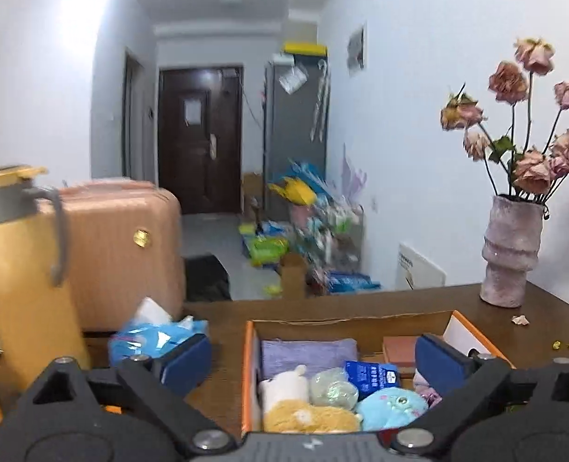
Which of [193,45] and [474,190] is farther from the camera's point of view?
[193,45]

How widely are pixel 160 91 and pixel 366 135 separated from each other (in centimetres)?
339.9

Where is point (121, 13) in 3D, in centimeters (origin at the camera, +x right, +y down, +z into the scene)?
(-158.0, -206.2, 255.2)

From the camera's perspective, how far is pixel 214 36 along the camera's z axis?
4.139 m

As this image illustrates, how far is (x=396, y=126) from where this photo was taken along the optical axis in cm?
168.0

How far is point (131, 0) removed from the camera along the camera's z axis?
2768mm

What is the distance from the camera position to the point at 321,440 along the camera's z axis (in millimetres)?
57

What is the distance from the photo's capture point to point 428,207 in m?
1.394

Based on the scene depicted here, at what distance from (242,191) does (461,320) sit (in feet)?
14.113

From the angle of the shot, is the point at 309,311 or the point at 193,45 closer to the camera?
the point at 309,311

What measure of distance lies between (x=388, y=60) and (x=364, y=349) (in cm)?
170.1

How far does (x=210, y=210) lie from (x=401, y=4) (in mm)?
3831

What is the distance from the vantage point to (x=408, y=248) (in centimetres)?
156.2

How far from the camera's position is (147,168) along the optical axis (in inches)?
165.54

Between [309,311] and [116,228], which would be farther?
[309,311]

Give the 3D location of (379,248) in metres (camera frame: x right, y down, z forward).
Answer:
(0.539, 0.096, 1.934)

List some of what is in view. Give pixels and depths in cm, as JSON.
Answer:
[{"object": "orange-edged box", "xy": [249, 363], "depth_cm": 38.3}, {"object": "brown counter", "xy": [550, 314], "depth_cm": 58.6}]

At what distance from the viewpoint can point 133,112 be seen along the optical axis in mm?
3554
